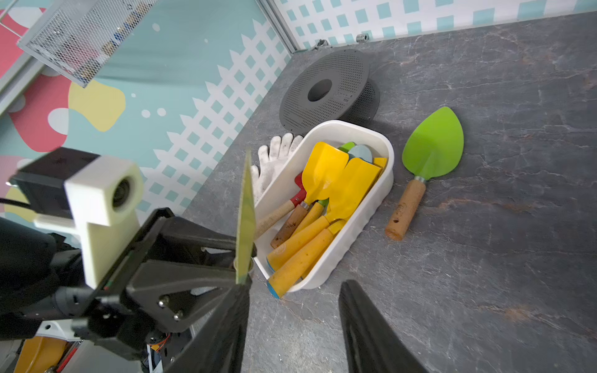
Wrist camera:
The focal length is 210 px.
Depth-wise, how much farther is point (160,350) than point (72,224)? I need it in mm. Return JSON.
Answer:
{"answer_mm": 280}
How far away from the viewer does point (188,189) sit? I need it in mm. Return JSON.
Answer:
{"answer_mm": 697}
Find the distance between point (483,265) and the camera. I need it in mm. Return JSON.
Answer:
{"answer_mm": 222}
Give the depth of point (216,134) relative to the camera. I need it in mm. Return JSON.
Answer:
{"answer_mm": 700}
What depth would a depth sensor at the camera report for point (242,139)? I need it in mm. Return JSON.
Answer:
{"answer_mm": 660}
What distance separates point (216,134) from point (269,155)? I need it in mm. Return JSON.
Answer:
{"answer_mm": 279}
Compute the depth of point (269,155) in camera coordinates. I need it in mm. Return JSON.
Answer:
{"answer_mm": 523}
